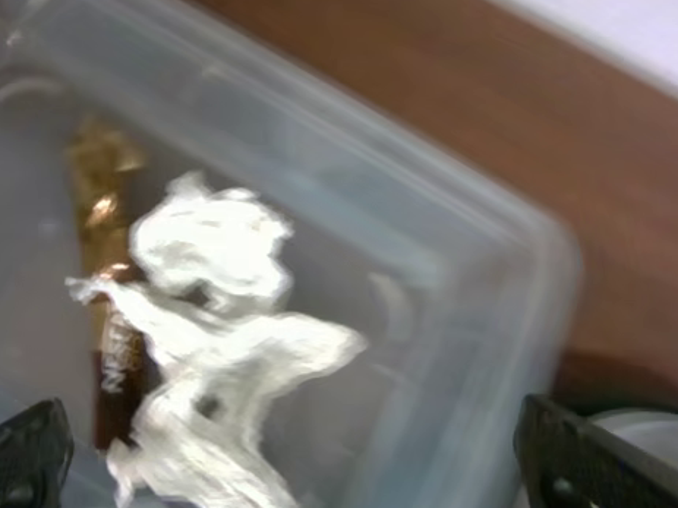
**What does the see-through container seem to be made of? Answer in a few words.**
Clear plastic

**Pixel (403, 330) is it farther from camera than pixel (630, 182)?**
nope

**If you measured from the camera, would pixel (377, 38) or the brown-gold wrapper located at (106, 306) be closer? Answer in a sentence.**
Between pixel (377, 38) and the brown-gold wrapper located at (106, 306), the lens is nearest to the brown-gold wrapper located at (106, 306).

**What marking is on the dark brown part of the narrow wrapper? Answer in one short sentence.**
It has pale lettering printed along it.

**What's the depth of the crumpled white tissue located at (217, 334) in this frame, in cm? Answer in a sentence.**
Along the camera's viewing axis, the crumpled white tissue located at (217, 334) is 22.3 cm out.

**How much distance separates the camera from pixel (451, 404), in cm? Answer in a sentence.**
In camera coordinates, pixel (451, 404) has a depth of 26.2 cm.

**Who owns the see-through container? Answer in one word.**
Unknown

